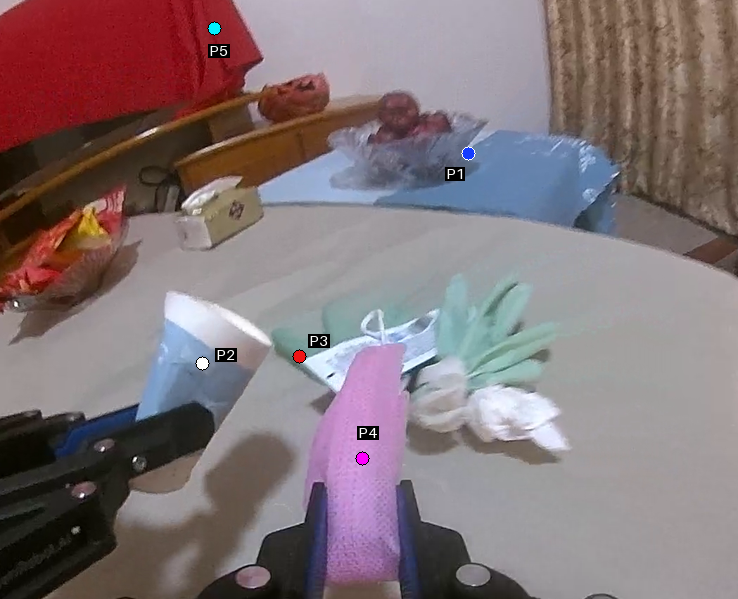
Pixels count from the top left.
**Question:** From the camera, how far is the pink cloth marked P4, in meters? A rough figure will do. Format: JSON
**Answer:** {"result_m": 0.12}

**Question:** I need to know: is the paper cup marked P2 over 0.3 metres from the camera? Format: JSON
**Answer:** {"result": false}

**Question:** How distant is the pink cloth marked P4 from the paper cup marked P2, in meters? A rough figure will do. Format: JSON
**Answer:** {"result_m": 0.07}

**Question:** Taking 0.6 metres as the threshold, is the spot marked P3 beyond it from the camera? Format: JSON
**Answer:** {"result": false}

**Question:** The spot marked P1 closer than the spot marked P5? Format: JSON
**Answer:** {"result": true}

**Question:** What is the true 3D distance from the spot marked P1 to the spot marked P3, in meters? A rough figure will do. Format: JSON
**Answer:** {"result_m": 0.65}

